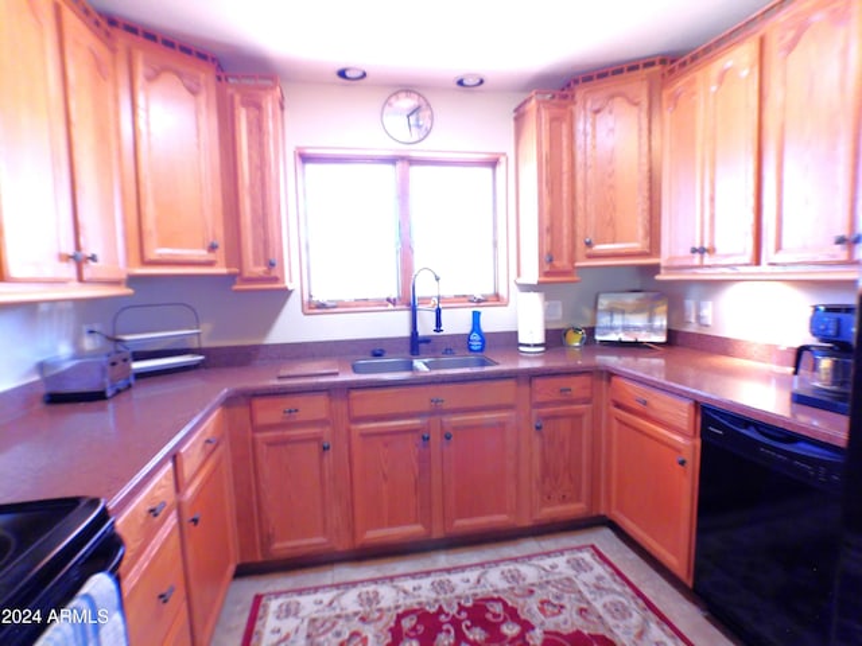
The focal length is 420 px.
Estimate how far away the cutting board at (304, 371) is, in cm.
210.7
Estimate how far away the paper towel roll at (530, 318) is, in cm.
241.4
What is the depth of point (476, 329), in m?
2.496
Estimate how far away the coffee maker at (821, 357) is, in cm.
136.1
